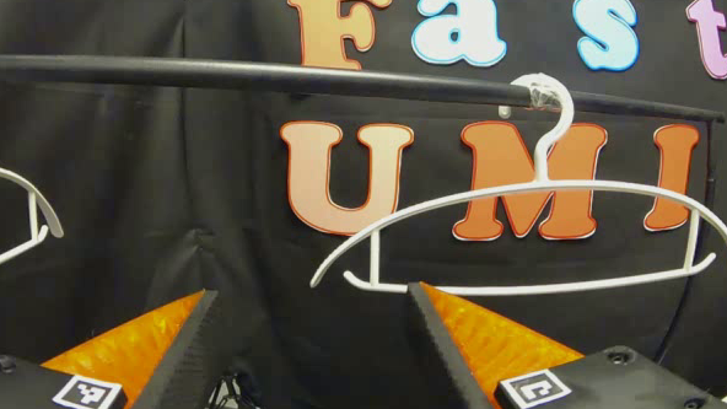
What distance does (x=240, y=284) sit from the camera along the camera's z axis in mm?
1026

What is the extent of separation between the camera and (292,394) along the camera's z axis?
1169 millimetres

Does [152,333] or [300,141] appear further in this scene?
[300,141]

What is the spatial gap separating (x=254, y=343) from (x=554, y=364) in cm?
118.5

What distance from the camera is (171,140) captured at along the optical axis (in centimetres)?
91.4

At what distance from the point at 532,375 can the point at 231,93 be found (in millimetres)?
986

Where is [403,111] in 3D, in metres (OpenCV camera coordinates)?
(0.094, -0.238, 0.870)

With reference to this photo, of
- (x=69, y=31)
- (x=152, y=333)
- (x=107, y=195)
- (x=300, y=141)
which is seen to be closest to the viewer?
(x=152, y=333)

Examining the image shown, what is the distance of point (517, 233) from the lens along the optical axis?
2.885 feet

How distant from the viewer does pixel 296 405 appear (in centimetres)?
118.5

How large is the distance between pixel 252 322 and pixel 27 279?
67.3 cm

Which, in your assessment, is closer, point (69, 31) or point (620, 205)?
point (69, 31)

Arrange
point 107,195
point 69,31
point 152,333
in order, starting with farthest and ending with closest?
point 107,195 → point 69,31 → point 152,333

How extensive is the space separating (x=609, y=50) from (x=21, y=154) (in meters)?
1.255

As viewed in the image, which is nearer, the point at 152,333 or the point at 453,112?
the point at 152,333

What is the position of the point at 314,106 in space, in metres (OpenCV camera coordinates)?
(-0.114, -0.263, 0.897)

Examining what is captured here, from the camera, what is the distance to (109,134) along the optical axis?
71.0cm

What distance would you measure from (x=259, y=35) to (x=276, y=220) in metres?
0.567

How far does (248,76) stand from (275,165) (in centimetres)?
77.2

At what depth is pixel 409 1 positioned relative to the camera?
2.758 ft

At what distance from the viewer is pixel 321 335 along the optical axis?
107.9 centimetres

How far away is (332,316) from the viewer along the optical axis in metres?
1.055

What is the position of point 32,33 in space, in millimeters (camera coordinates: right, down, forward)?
(-604, -315, 459)
